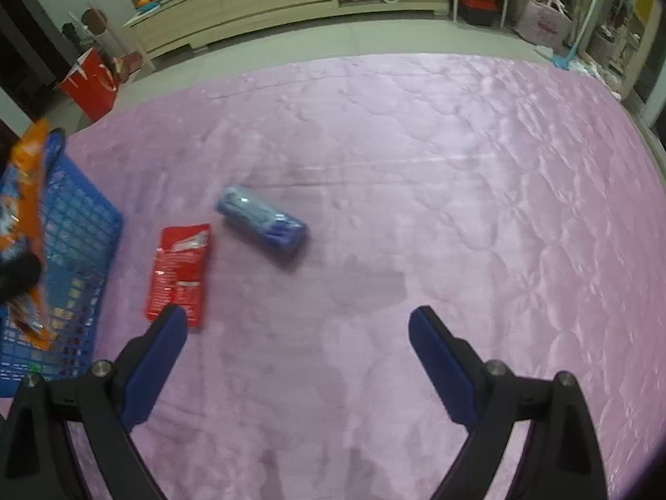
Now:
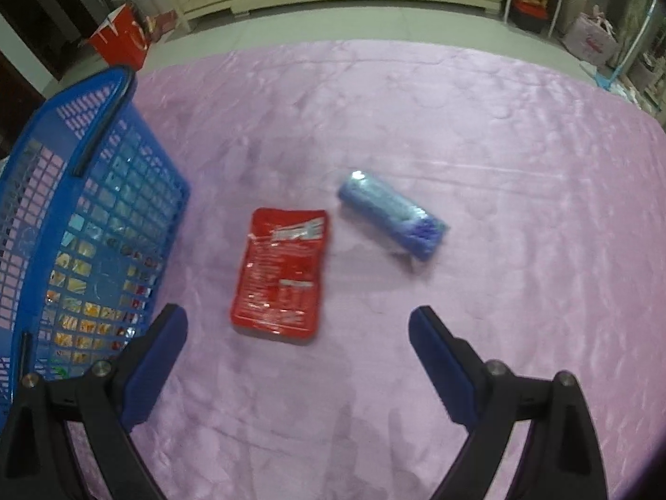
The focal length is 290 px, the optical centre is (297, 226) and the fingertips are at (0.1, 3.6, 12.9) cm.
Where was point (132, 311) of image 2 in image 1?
[83, 314]
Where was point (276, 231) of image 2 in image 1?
[176, 244]
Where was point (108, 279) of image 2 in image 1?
[58, 287]
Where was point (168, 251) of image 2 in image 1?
[108, 269]
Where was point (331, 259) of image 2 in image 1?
[216, 262]
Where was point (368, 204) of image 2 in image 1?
[236, 214]
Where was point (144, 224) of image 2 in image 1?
[83, 247]
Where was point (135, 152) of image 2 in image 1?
[71, 194]
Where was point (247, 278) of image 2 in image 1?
[156, 283]
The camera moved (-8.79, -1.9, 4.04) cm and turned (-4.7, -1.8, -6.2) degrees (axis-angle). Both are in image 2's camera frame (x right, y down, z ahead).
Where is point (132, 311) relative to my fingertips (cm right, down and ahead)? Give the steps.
Same point in image 1: (83, 314)
Lens distortion: too large to triangulate
Depth ≈ 18.4 cm
Right of the camera ≈ -12.3 cm
Down from the camera ≈ 6.3 cm
From the fingertips = (right, down, depth) − fingertips = (-12.3, 6.3, 18.4) − (0.1, 3.6, 12.9) = (-12.4, 2.7, 5.5) cm
Between the fingers? no
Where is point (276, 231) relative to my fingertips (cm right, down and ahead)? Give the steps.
Same point in image 1: (176, 244)
Lens distortion: too large to triangulate
Depth ≈ 21.0 cm
Right of the camera = (x − centre x) × depth / focal length = (276 − 297) × 21.0 / 290 = -1.5 cm
Down from the camera = (y − centre y) × depth / focal length = (231 − 226) × 21.0 / 290 = 0.4 cm
From the fingertips = (right, down, depth) − fingertips = (-1.5, 0.4, 21.0) − (0.1, 3.6, 12.9) = (-1.6, -3.2, 8.1) cm
Between the fingers? no
